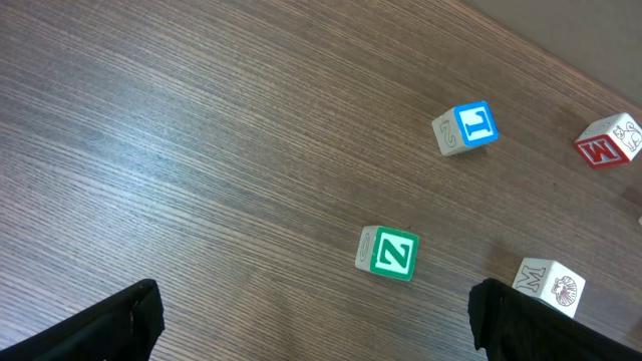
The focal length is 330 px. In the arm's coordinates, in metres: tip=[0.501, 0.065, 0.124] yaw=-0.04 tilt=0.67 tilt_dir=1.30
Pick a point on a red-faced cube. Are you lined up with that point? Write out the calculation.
Red-faced cube: pixel (607, 144)
Where the gripper would land, going straight down: (285, 266)
Error right in the image: about 0.260 m
Error up in the image: about 0.098 m
Image right, in the arm's axes = (cos(yaw), sin(yaw)) = (cos(-0.04), sin(-0.04)) = (0.999, -0.040)
Image up, in the arm's axes = (-sin(yaw), cos(yaw)) = (0.040, 0.999)
Move = error right * image right + error up * image up = 0.260 * (0.999, -0.040) + 0.098 * (0.040, 0.999) = (0.264, 0.088) m
Goal = tip + move = (0.501, 0.065) + (0.264, 0.088) = (0.765, 0.153) m
Length of the move = sqrt(0.264^2 + 0.088^2) = 0.278 m
Lined up (within 0.02 m)? 0.278 >= 0.02, so no
